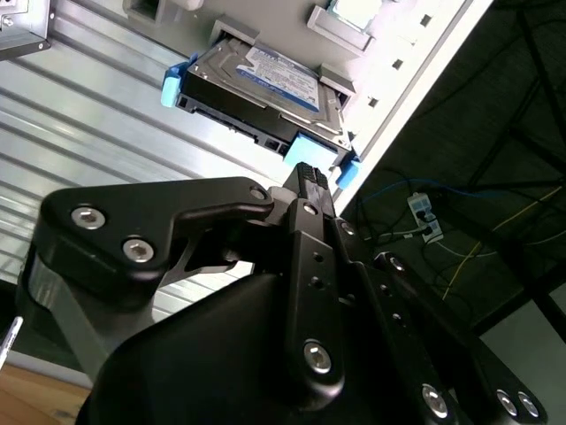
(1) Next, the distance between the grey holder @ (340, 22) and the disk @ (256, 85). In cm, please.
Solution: 13cm
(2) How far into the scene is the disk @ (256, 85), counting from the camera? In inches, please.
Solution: 8in
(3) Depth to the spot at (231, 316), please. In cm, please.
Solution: 7cm
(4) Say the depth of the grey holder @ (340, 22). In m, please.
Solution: 0.29m
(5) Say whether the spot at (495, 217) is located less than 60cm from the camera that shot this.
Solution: No
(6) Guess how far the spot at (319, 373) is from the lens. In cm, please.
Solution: 6cm
